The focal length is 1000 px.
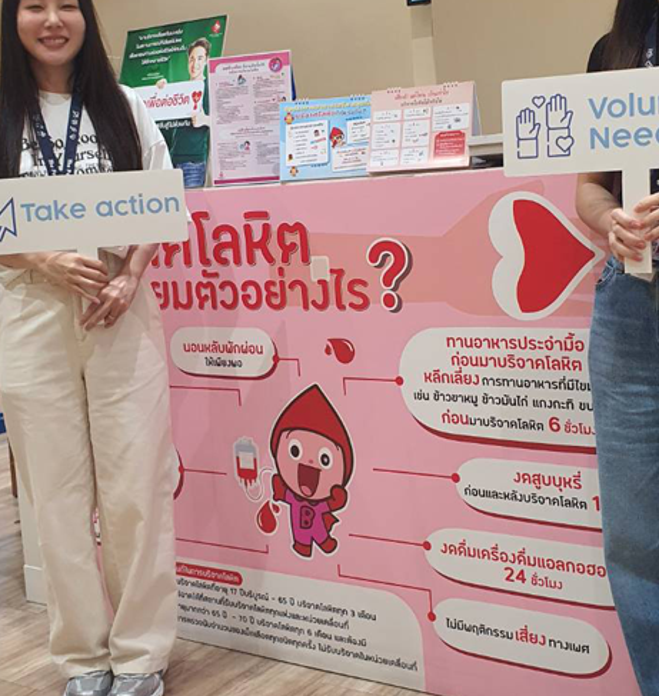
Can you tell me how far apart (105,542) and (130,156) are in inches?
34.7

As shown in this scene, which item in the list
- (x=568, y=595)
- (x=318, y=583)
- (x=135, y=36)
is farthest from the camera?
(x=135, y=36)

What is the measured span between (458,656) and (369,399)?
600 mm

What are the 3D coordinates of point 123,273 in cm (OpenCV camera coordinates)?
(-45, -16, 222)

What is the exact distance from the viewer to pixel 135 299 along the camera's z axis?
7.38 feet

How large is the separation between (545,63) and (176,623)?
2458 millimetres

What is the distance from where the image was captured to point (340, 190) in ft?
7.36

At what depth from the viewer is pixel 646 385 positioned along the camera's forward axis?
157cm

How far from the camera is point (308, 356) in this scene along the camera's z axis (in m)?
2.37

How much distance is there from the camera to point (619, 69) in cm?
154

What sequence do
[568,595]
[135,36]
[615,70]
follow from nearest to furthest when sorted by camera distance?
[615,70]
[568,595]
[135,36]

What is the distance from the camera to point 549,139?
156 cm

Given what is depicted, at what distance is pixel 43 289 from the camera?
85.9 inches

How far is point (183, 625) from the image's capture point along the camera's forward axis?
2.73 m

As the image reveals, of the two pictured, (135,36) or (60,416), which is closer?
(60,416)

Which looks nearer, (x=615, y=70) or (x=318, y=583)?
(x=615, y=70)

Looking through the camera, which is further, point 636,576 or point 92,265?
point 92,265

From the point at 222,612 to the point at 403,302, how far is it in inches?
39.7

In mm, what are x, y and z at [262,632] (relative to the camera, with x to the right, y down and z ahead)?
(-167, 715, 2561)

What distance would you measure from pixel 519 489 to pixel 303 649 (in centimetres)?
75

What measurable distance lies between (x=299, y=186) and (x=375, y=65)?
3578 mm

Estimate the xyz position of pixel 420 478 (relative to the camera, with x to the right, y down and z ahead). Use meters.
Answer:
(0.20, 0.29, 2.23)

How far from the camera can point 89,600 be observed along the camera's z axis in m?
2.34
